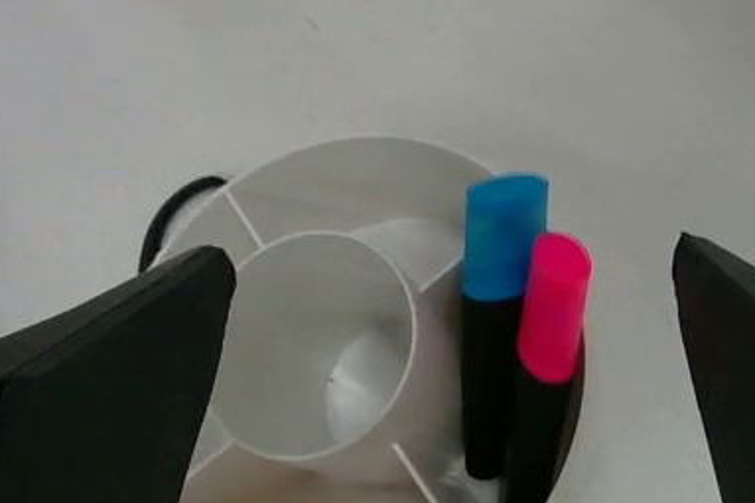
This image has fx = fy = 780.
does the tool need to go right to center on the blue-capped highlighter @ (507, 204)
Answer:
Yes.
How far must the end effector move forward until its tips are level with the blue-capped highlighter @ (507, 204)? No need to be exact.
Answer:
5 cm.
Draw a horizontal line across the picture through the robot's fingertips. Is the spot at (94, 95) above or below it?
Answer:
Above.
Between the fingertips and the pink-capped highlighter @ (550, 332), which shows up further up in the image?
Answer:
The fingertips.
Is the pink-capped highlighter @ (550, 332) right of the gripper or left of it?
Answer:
Right.
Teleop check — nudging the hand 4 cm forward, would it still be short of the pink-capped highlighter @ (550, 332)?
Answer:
No.
